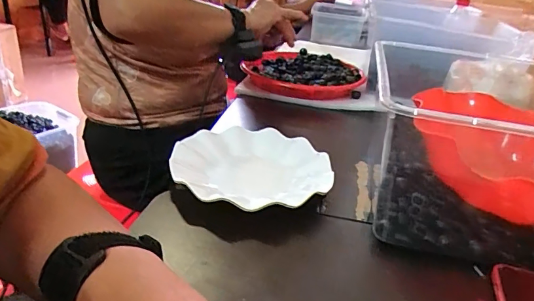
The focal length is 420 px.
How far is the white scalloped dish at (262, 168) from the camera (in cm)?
49.1
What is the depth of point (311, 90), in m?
0.776
